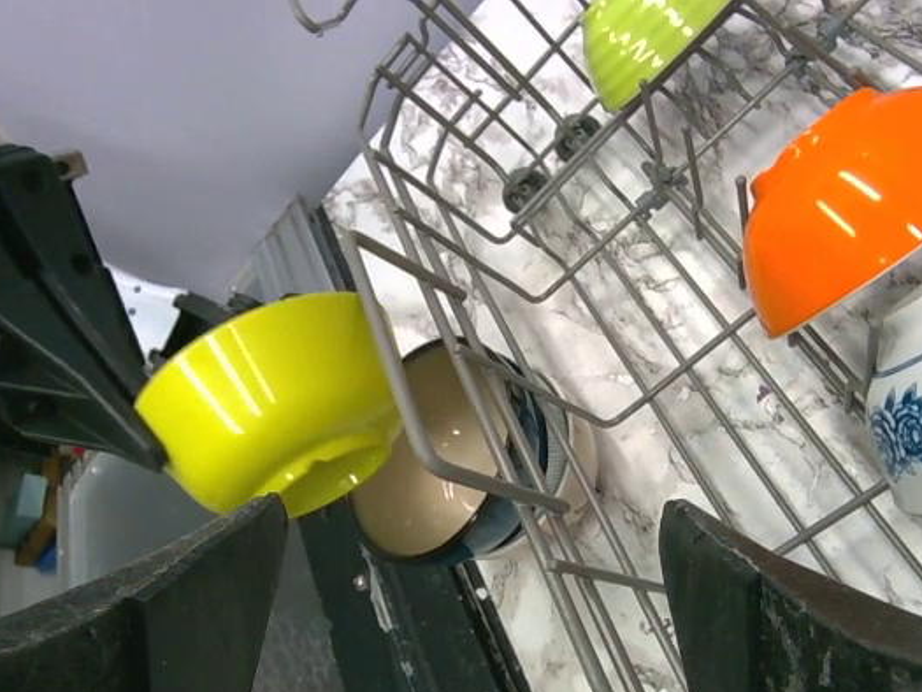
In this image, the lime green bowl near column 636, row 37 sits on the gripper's right.
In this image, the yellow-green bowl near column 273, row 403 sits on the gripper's left.
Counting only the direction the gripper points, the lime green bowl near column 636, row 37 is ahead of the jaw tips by 30 centimeters.
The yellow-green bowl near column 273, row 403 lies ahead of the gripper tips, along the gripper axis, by 8 centimeters.
